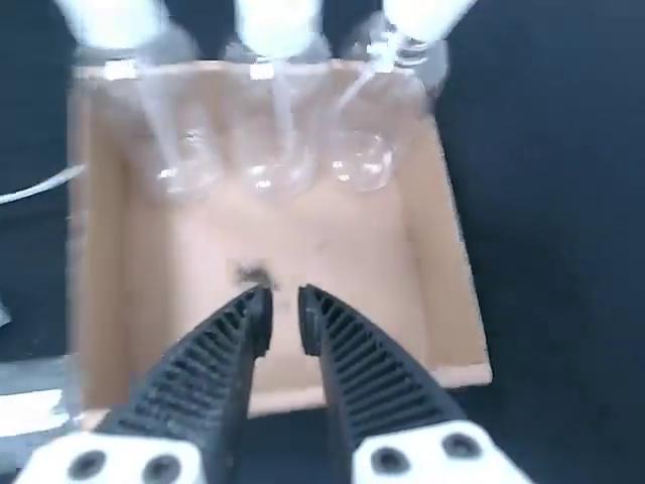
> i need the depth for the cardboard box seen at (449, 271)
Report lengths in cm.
about 20.1 centimetres
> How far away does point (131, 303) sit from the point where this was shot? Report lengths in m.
about 0.218 metres
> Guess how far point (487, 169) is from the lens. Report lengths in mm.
about 261 millimetres
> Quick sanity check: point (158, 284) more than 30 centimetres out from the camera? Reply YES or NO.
NO
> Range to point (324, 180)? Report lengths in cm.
about 24.2 centimetres
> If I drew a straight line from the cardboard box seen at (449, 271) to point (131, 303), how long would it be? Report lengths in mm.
about 148 millimetres
